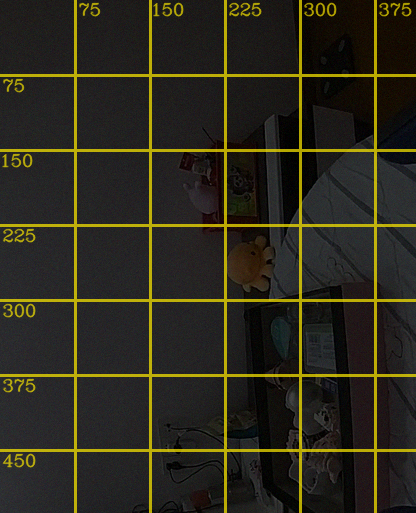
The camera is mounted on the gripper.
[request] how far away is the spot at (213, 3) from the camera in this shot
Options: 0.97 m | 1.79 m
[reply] 1.79 m
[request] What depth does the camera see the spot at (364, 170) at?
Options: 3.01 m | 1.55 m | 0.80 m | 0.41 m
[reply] 0.41 m
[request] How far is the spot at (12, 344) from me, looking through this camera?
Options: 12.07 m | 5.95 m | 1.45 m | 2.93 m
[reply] 1.45 m
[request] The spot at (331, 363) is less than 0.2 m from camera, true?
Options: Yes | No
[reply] No
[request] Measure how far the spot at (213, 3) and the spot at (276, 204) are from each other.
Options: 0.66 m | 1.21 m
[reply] 1.21 m
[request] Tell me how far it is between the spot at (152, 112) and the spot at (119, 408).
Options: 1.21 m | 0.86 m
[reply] 1.21 m
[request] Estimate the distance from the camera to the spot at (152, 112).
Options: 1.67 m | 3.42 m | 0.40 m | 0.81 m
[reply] 1.67 m
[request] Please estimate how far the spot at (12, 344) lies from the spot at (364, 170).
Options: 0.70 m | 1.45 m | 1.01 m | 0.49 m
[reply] 1.45 m
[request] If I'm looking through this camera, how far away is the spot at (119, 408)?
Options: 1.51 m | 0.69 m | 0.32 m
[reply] 1.51 m
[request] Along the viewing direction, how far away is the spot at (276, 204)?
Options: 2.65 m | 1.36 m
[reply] 1.36 m
